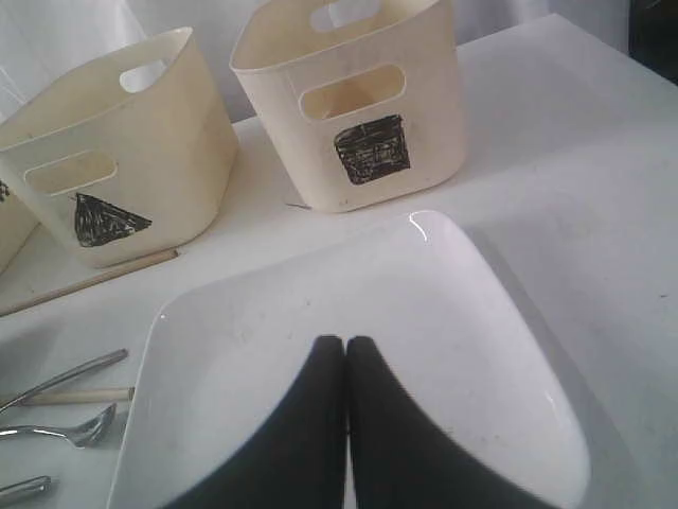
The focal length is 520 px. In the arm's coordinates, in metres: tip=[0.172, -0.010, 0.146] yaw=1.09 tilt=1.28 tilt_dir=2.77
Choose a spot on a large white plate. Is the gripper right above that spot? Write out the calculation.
Large white plate: pixel (424, 318)
Going straight down, the gripper lands: below the picture
Offset right in the picture ~ 0.006 m
Offset up in the picture ~ 0.159 m
Picture right, in the arm's axes = (cos(yaw), sin(yaw)) = (cos(1.09), sin(1.09)) = (0.462, 0.887)
Picture up, in the arm's axes = (-sin(yaw), cos(yaw)) = (-0.887, 0.462)
Move = offset right * picture right + offset up * picture up = 0.006 * (0.462, 0.887) + 0.159 * (-0.887, 0.462) = (-0.138, 0.079) m
New position = tip + move = (0.172, -0.010) + (-0.138, 0.079) = (0.034, 0.069) m
Length of the move = sqrt((-0.138)**2 + 0.079**2) = 0.159 m
Lined up (within 0.02 m)? 0.159 >= 0.02, so no
